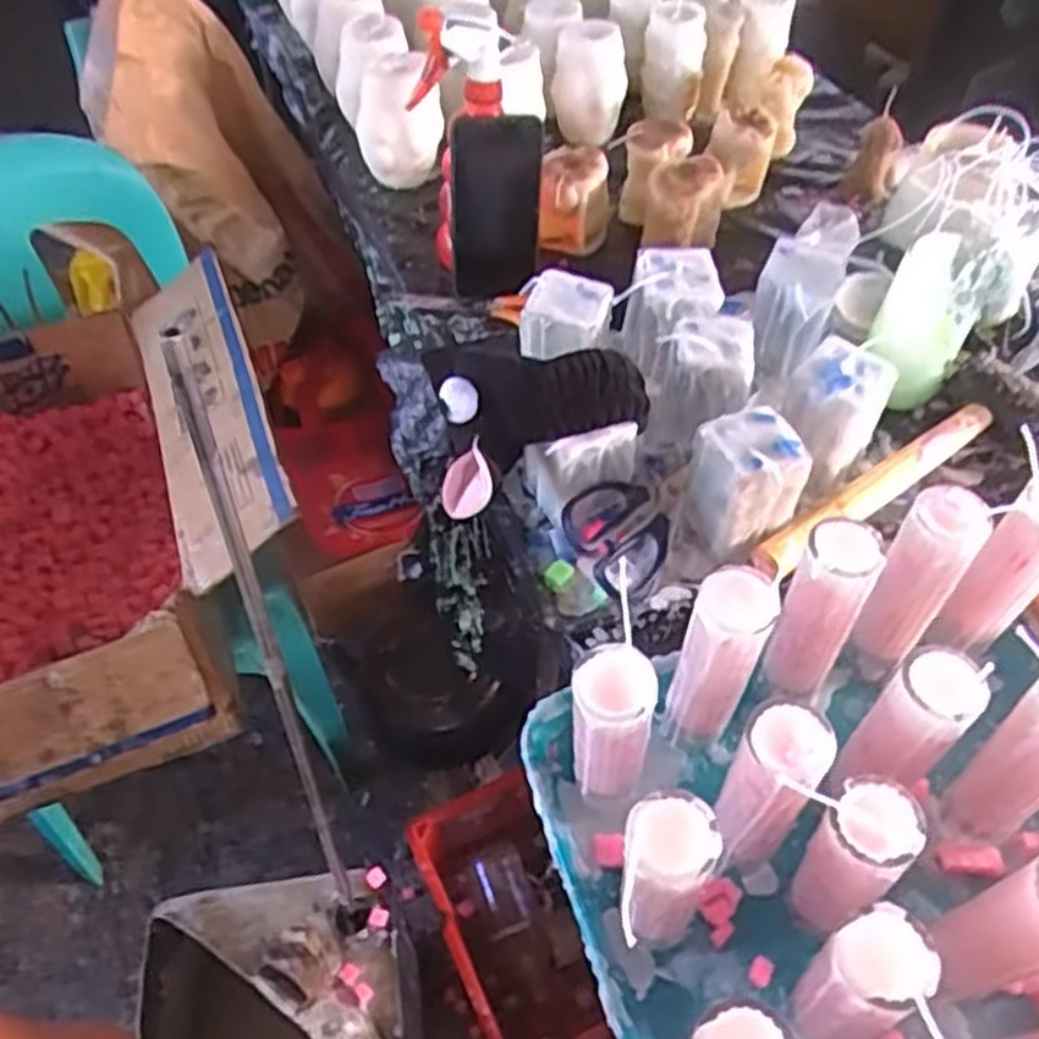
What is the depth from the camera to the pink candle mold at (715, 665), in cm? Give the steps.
Opposite edges: (750, 566), (677, 741)
True span across the line of sight ≈ 11.2 cm
Span in the image = √((750 - 677)² + (741 - 566)²) = 190 px
Focal length ≈ 950 px
Depth = focal length × true span / span in the image = 950 × 11.2 / 190 = 56.0 cm
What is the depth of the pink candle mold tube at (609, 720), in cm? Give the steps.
Opposite edges: (615, 643), (615, 798)
True span across the line of sight ≈ 8.6 cm
Span in the image = 798 - 643 = 155 px
Depth = focal length × true span / span in the image = 950 × 8.6 / 155 = 52.7 cm
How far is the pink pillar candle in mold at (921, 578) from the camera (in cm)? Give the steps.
Opposite edges: (976, 494), (862, 670)
True span across the line of sight ≈ 12.7 cm
Span in the image = √((976 - 862)² + (670 - 494)²) = 210 px
Depth = focal length × true span / span in the image = 950 × 12.7 / 210 = 57.5 cm
